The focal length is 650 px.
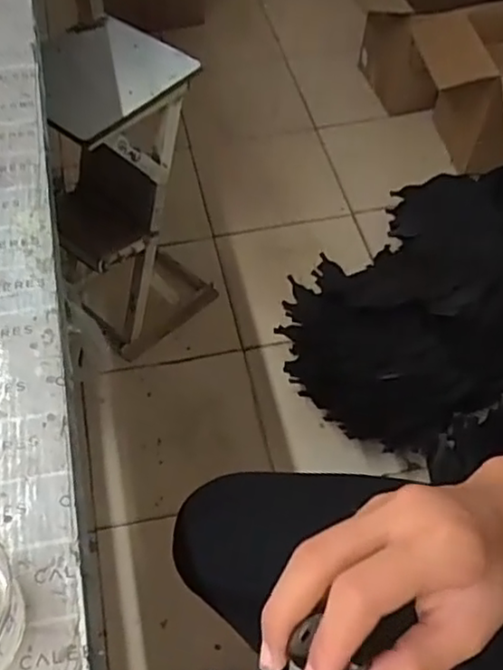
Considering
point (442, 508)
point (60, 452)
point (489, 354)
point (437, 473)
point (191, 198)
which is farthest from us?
point (191, 198)

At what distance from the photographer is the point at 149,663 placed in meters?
1.17

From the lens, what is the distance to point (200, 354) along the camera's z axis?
1.65 meters

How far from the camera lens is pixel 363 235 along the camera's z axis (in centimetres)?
182.4

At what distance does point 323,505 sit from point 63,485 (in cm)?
28.3

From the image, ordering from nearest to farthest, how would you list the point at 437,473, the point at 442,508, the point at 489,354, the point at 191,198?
1. the point at 442,508
2. the point at 437,473
3. the point at 489,354
4. the point at 191,198

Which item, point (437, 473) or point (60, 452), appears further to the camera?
point (437, 473)

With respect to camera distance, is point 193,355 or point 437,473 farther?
point 193,355

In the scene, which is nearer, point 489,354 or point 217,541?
point 217,541

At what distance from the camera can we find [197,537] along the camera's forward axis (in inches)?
26.80

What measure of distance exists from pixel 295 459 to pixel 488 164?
102.3 cm

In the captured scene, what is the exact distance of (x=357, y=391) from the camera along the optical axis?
4.584ft

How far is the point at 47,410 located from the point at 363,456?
93.8cm

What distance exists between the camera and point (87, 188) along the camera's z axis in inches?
58.06

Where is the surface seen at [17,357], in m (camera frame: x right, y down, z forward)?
(-0.206, 0.020, 0.561)

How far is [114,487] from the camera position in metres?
1.43

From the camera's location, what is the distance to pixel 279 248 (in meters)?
1.81

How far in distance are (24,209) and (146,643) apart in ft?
2.89

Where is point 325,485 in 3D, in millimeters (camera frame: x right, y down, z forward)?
(76, 155, 662)

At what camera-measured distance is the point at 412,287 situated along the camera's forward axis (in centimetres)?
155.3

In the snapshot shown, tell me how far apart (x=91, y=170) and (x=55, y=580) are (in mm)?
1122

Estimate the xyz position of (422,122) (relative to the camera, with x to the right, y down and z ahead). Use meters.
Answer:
(0.535, -0.664, 2.177)

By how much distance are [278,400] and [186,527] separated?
2.796 feet
